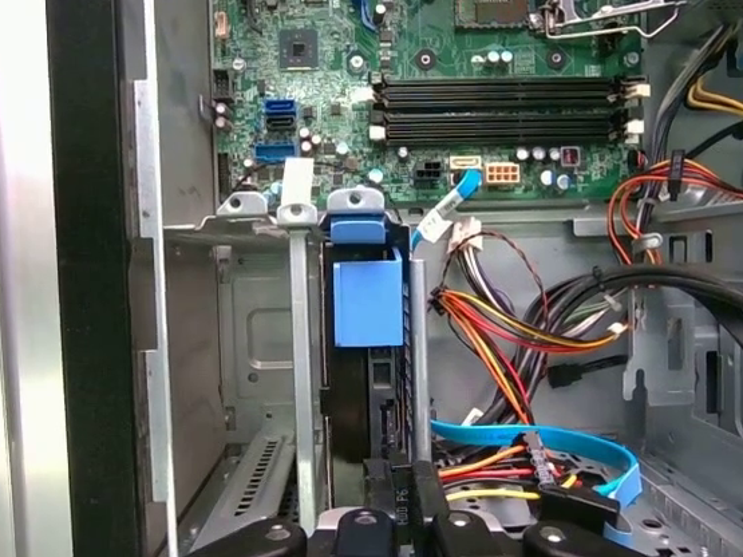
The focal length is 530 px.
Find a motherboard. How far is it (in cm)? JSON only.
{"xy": [402, 68], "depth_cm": 29.9}
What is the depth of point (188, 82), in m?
0.261
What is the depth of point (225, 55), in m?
0.295
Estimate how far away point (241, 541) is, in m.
0.101
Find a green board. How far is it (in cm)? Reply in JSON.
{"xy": [331, 89], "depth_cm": 29.8}
